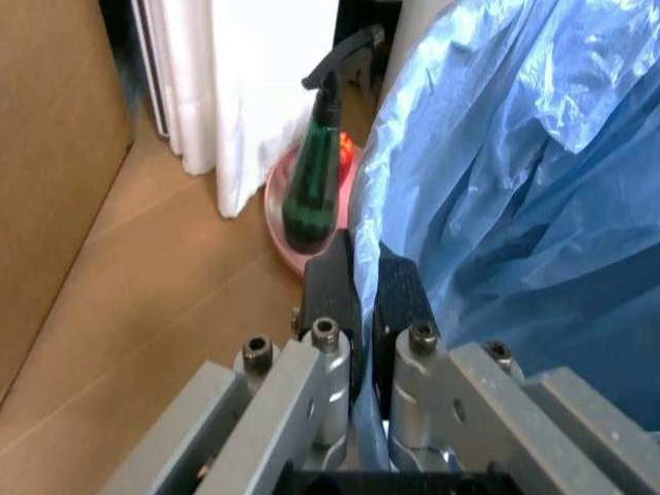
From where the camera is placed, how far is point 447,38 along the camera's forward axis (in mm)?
127

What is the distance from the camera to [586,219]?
0.211 metres

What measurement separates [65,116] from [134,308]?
178 millimetres

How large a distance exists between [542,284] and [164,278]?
41.3cm

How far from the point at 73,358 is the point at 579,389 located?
0.466m

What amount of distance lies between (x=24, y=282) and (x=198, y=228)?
0.190m

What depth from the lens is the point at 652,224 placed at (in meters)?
0.190

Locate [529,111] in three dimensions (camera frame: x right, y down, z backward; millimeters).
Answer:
(110, -56, -184)

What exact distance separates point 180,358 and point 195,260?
4.03 inches

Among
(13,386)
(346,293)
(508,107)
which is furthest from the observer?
(13,386)

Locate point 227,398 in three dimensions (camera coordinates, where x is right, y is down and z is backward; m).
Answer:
(-0.023, 0.026, -0.076)

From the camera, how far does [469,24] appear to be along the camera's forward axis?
13.1 cm

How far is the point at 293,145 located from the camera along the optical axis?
52.0 centimetres

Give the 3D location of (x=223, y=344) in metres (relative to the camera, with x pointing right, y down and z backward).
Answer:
(-0.130, 0.088, -0.405)

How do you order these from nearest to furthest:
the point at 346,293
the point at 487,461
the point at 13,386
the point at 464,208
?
1. the point at 487,461
2. the point at 346,293
3. the point at 464,208
4. the point at 13,386

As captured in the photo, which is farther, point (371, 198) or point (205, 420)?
point (371, 198)

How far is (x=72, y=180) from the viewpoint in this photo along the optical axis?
0.392 meters

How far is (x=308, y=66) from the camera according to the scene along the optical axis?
0.447 metres

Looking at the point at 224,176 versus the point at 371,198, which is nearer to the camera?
the point at 371,198

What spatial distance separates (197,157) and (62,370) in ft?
0.842

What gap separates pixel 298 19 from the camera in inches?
15.26

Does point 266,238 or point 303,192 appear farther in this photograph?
point 266,238

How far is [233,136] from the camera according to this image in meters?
0.403
